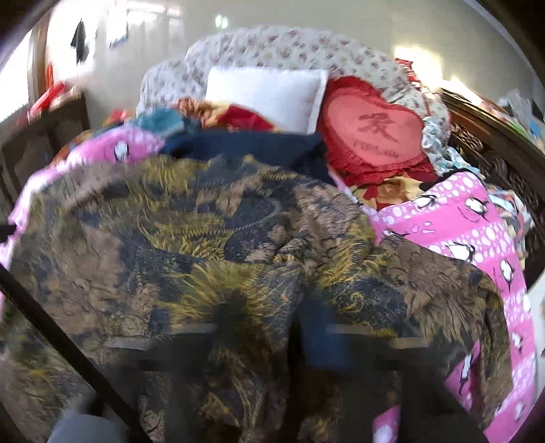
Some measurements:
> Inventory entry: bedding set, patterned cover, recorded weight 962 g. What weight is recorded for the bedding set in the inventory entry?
962 g
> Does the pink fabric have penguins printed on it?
Yes, it does
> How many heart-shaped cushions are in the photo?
One
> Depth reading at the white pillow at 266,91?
51.4 cm
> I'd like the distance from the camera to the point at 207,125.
50.3 cm
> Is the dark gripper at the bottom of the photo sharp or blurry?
Blurry
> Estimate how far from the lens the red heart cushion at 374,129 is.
49.3 cm
